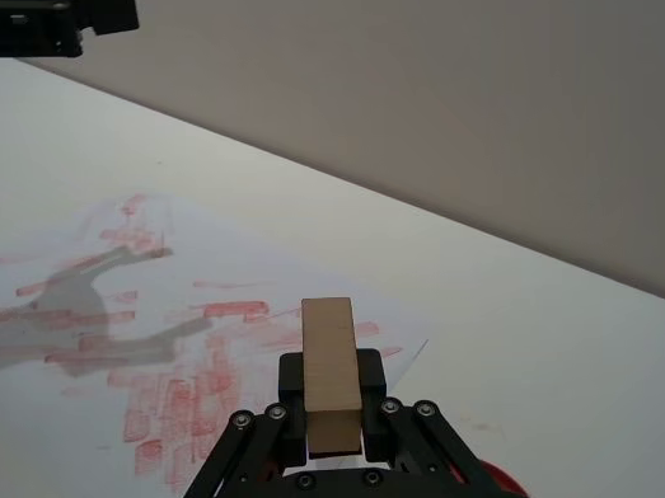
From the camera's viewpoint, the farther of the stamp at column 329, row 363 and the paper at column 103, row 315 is the paper.
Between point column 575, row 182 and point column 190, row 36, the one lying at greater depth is point column 190, row 36.
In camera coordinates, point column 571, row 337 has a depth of 326 mm.
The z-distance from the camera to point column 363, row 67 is 439 mm.
